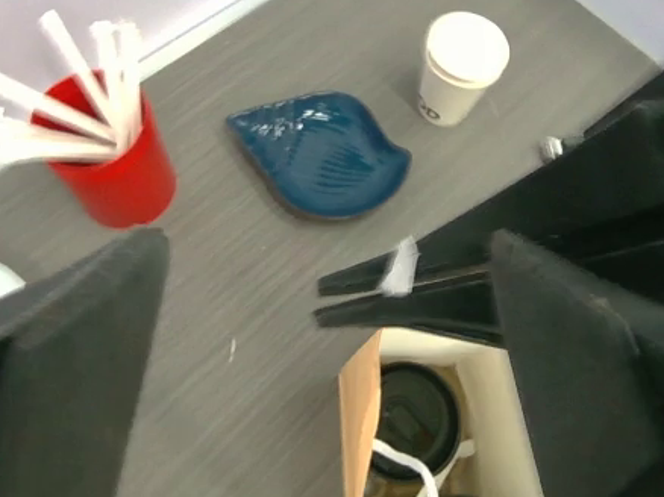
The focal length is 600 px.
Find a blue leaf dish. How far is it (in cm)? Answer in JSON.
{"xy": [316, 159], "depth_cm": 69.3}
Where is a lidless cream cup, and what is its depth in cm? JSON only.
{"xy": [461, 67], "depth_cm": 63.3}
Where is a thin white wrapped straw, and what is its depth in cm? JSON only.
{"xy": [400, 264], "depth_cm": 17.7}
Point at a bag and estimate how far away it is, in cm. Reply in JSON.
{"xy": [360, 426], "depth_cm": 36.1}
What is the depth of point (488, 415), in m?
0.49
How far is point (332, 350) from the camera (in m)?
0.62
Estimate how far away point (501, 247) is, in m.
0.14
